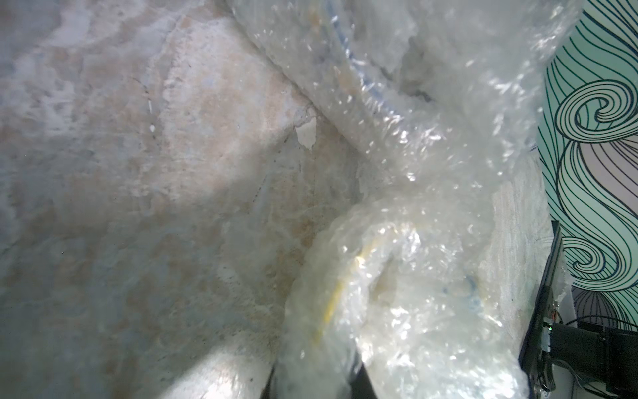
As for the spot at x=205, y=302 and the spot at x=559, y=339, the farther away is the spot at x=559, y=339.
The real-world distance between the spot at x=112, y=365 and the spot at x=205, y=302 is approximately 3.6 centimetres.
From the look of it, the spot at x=69, y=128 is 8.1 centimetres from the camera.
From where the picture was taken, the spot at x=210, y=166 is about 10.7 centimetres away.
